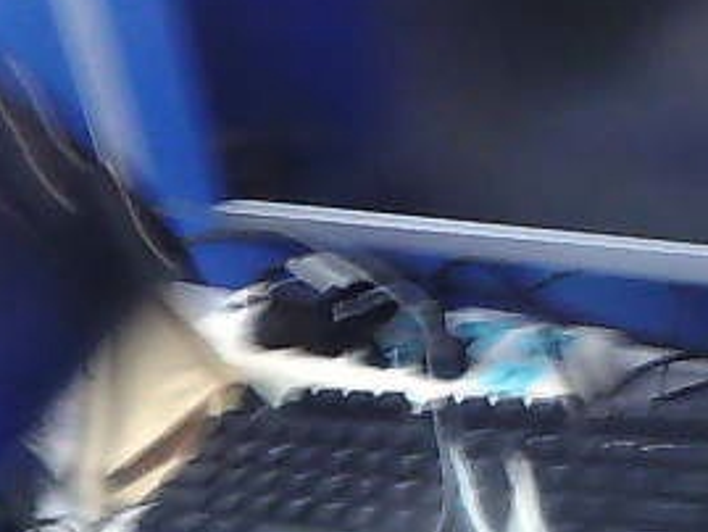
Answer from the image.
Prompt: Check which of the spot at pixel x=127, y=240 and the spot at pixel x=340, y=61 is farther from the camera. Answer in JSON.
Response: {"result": "spot at pixel x=340, y=61"}

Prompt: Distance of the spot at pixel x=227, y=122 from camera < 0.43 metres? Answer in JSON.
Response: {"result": false}

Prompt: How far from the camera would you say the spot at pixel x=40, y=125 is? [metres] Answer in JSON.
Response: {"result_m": 0.223}

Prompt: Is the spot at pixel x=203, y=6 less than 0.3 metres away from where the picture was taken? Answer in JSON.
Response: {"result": false}

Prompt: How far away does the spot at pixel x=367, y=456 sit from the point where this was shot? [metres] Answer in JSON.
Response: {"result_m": 0.587}

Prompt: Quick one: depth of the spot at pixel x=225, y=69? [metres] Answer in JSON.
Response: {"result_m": 0.610}

